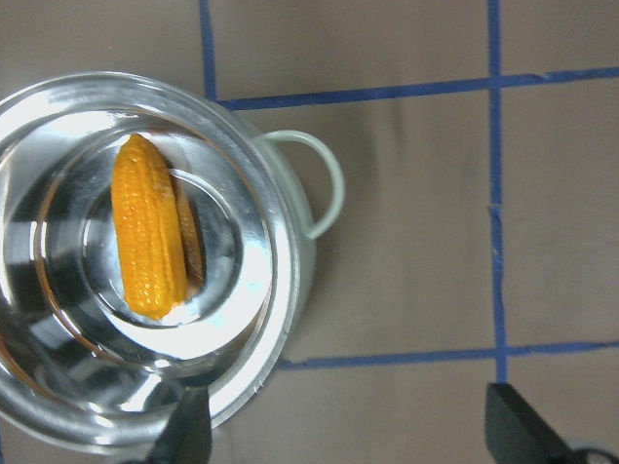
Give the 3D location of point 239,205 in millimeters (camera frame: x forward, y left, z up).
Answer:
(347, 54, 21)

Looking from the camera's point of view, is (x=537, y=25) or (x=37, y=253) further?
(x=537, y=25)

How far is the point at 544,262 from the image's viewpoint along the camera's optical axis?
1.280 ft

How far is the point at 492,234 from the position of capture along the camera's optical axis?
39.0 centimetres

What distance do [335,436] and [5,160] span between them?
1.139 feet

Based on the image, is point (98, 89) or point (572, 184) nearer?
point (98, 89)

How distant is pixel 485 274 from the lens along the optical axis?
1.293ft

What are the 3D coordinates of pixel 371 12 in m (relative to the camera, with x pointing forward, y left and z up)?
(0.374, -0.052, 0.184)

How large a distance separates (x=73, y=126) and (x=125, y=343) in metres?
0.174

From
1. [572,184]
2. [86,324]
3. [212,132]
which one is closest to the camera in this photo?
[212,132]

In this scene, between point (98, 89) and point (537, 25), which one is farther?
point (537, 25)

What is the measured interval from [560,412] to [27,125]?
480mm

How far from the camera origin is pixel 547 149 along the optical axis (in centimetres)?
37.9

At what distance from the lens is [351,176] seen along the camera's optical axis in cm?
39.2

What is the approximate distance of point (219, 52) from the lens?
1.264 ft

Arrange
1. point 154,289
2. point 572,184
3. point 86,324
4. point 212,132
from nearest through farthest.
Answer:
1. point 212,132
2. point 154,289
3. point 86,324
4. point 572,184

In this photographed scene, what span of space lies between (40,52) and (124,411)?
31.3 centimetres

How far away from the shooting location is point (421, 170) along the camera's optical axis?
1.271 ft

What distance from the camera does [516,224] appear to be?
0.388m

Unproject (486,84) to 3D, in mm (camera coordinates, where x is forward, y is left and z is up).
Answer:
(376, -149, 124)

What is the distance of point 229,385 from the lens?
0.283 meters

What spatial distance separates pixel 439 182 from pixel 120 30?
305mm

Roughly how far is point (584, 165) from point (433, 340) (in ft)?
0.652
